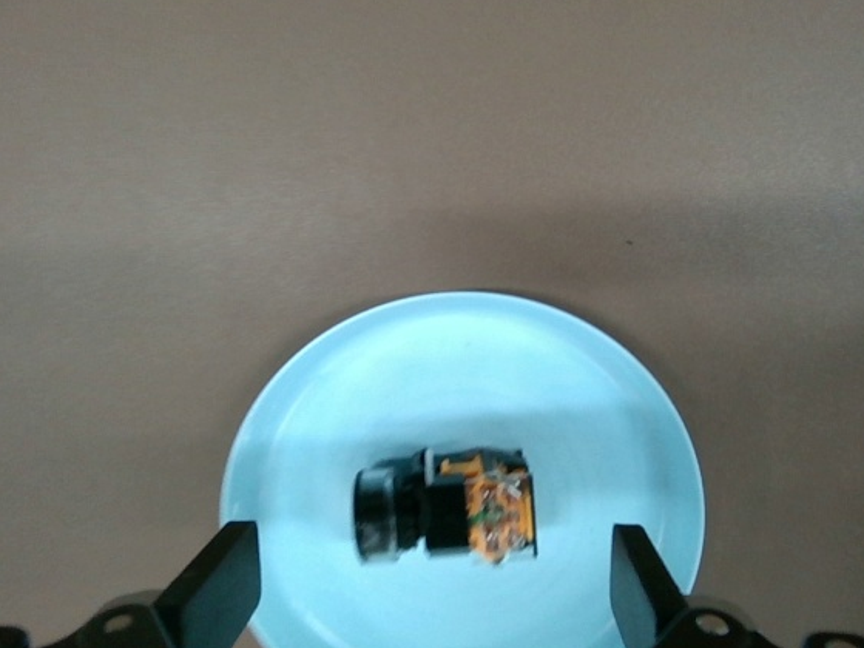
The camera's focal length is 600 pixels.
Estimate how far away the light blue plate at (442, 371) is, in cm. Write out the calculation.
Real size ≈ 18.4 cm
Opposite edges: (222, 493), (702, 493)
Apparent size = 702 - 222 = 480 px
Distance from the camera = focal length · real size / apparent size = 600 · 18.4 / 480 = 23.0 cm
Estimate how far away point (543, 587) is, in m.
0.251
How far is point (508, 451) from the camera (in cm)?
24.0
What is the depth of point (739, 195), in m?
0.230
